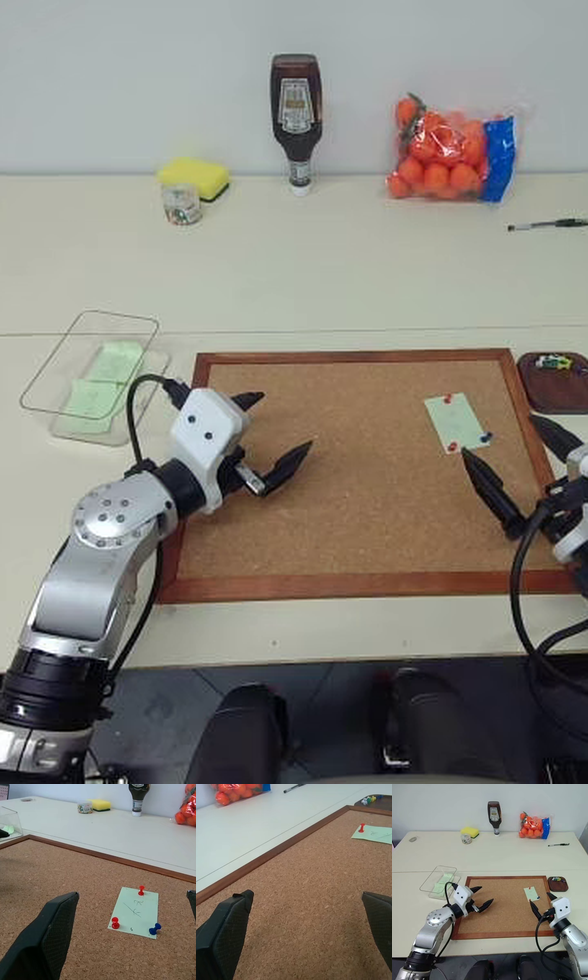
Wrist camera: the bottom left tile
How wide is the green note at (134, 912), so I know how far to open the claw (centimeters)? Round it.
5
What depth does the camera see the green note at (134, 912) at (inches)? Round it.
7
